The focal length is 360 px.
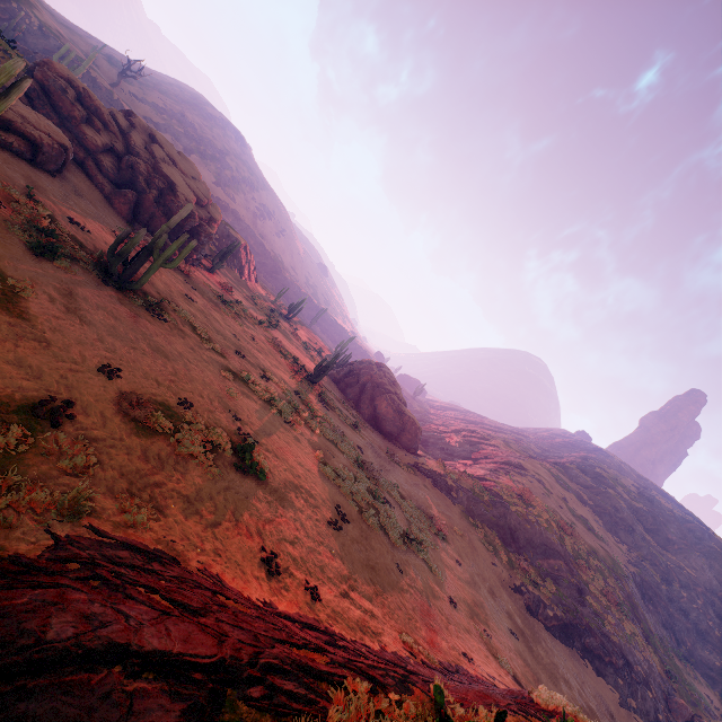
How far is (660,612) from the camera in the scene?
130 ft

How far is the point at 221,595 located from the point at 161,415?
208 inches

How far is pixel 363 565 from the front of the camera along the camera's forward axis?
11.2 meters

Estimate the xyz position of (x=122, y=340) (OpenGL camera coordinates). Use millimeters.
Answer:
(-6769, 592, -10242)

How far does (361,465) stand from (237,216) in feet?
200

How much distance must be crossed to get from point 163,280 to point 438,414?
61314mm

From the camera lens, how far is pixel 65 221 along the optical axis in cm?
1359

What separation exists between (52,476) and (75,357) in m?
3.60

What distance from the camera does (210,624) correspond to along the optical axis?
366 centimetres

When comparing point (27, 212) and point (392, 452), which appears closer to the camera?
point (27, 212)

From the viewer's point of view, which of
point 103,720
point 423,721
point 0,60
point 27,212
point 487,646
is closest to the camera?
point 103,720

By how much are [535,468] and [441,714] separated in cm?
5080

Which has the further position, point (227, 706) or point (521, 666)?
point (521, 666)

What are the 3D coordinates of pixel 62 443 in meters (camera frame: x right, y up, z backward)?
(-4.96, -1.38, -6.00)

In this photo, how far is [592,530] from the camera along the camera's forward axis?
140 ft

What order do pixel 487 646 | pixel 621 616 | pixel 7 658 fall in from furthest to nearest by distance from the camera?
pixel 621 616 → pixel 487 646 → pixel 7 658

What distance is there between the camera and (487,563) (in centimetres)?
2380

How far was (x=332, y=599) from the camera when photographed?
8.24m

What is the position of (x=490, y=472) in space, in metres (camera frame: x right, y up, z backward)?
(13.98, -12.02, -39.06)

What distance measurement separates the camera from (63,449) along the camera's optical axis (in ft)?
19.3

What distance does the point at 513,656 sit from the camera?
15562mm

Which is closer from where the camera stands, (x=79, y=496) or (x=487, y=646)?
(x=79, y=496)

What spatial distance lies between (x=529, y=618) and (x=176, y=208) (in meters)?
33.8
